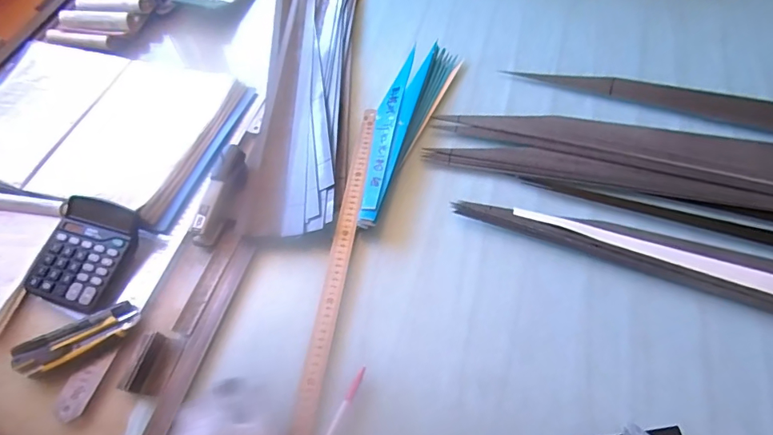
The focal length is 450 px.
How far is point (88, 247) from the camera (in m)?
0.594
